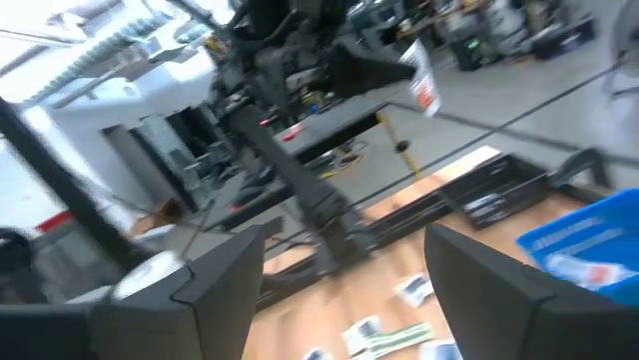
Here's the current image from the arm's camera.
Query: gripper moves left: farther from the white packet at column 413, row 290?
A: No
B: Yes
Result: B
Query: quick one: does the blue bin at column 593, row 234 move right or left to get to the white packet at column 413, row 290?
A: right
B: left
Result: B
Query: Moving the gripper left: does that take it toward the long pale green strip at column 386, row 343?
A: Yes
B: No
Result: B
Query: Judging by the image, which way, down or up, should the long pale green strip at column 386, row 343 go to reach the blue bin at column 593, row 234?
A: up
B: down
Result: A
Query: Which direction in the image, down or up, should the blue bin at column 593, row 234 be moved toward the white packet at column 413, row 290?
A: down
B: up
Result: A
